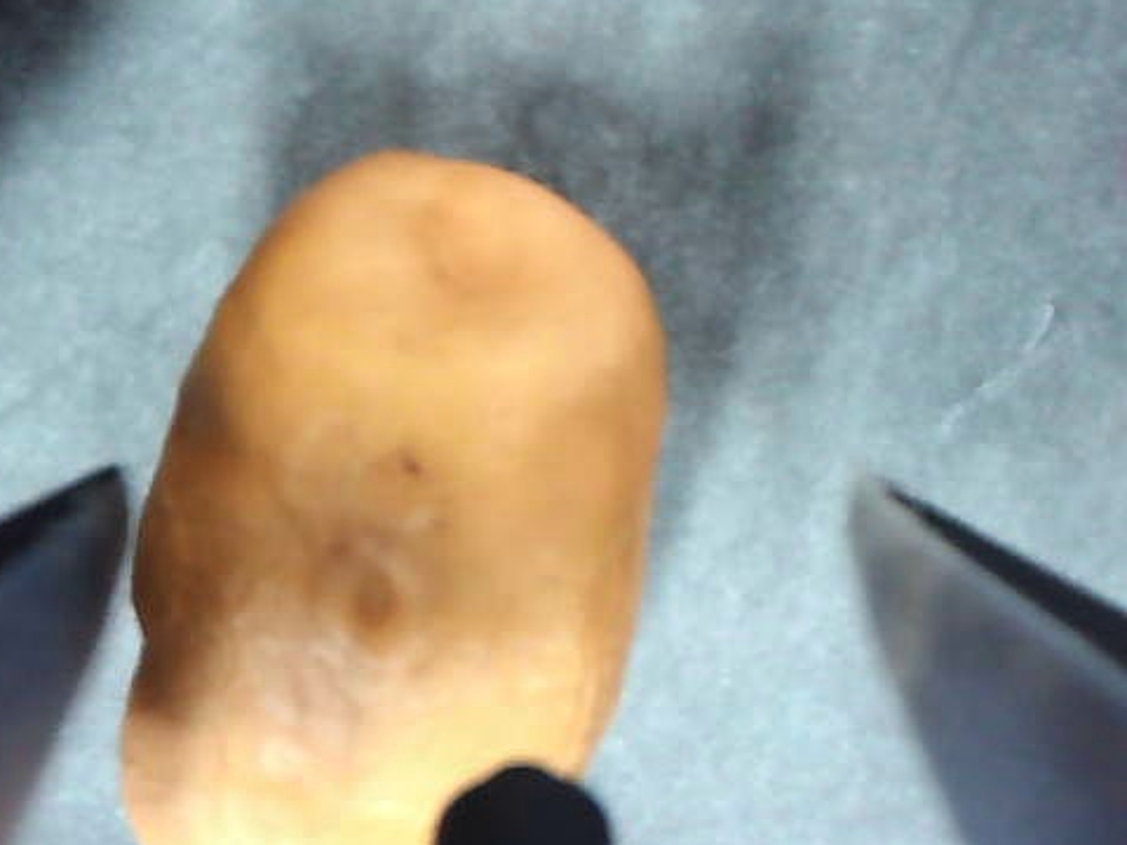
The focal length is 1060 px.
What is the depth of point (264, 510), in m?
0.10
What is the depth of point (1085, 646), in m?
0.09
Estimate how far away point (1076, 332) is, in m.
0.15
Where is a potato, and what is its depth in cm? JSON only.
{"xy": [393, 541], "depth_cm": 9.6}
